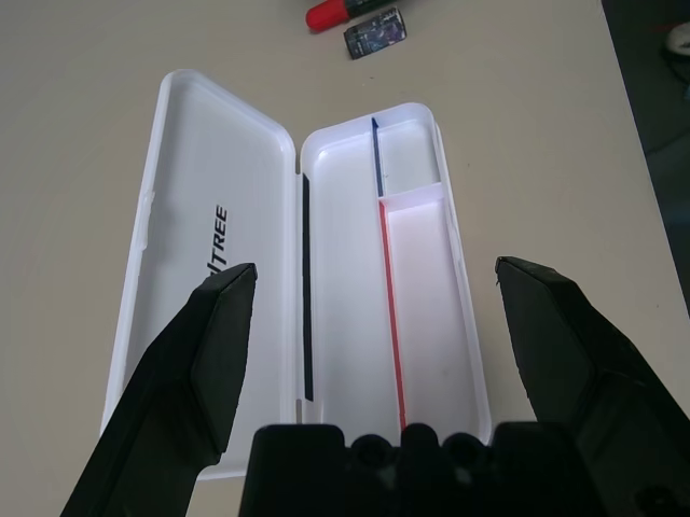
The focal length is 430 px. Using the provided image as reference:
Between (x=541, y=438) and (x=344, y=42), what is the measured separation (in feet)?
1.07

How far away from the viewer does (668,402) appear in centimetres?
6.8

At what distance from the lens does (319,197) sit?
10.56 inches

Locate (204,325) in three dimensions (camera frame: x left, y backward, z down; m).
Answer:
(0.030, -0.091, 0.014)

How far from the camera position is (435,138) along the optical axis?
25.1 cm

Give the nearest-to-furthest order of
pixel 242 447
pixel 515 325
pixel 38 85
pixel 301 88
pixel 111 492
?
pixel 111 492 < pixel 515 325 < pixel 242 447 < pixel 301 88 < pixel 38 85

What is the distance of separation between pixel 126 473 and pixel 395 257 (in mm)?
184

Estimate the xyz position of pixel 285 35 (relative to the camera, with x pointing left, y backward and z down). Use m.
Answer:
(0.049, -0.350, -0.188)

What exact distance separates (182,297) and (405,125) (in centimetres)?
17.1

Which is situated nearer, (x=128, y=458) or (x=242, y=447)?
(x=128, y=458)

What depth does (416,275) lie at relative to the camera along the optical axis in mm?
228

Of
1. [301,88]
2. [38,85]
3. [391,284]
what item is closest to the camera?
[391,284]

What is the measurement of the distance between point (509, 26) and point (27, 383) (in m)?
0.41

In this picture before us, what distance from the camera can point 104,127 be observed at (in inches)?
15.02

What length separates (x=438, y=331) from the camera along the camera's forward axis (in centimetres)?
21.2

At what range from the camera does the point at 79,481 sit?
0.06 meters

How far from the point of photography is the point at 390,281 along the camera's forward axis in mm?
229

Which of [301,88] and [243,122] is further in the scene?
[301,88]

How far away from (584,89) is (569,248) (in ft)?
0.33

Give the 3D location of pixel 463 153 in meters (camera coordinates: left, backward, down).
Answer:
(-0.070, -0.251, -0.064)

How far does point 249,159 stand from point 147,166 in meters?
0.07

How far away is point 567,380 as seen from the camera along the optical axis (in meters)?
0.08

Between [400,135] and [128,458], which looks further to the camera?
[400,135]
